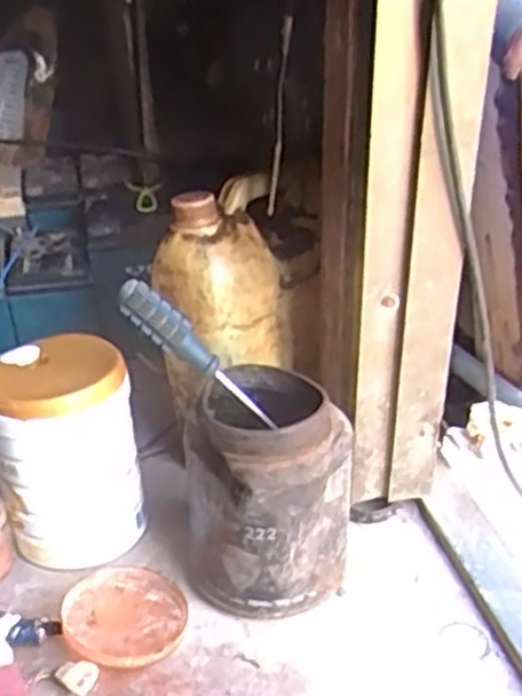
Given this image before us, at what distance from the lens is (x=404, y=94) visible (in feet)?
1.928

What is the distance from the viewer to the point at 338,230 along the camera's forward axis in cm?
67.6

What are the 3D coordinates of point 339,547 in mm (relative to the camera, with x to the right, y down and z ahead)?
(65, 165, 661)

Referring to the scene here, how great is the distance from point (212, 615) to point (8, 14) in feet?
4.007

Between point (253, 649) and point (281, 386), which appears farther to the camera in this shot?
point (281, 386)

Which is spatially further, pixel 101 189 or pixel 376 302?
pixel 101 189

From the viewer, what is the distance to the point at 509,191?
86.9 centimetres

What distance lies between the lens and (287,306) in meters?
0.783

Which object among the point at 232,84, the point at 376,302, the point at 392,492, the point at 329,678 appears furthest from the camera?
the point at 232,84

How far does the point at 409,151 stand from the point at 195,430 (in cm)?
26.7

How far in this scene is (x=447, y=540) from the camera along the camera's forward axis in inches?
28.17

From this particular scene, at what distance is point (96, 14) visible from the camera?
4.683ft

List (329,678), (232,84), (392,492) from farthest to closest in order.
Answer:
1. (232,84)
2. (392,492)
3. (329,678)

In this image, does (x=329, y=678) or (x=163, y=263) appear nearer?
(x=329, y=678)

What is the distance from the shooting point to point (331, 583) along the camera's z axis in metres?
0.664

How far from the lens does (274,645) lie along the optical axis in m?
0.631

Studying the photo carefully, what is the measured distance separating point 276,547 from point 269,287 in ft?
0.835

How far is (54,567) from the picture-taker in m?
0.717

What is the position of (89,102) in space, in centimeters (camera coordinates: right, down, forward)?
(-30.8, -43.2, 156.9)

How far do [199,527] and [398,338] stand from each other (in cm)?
22.4

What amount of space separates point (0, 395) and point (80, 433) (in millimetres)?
70

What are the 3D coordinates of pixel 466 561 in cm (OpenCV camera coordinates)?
(17.6, 18.3, 68.5)

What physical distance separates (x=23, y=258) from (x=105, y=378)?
0.427m
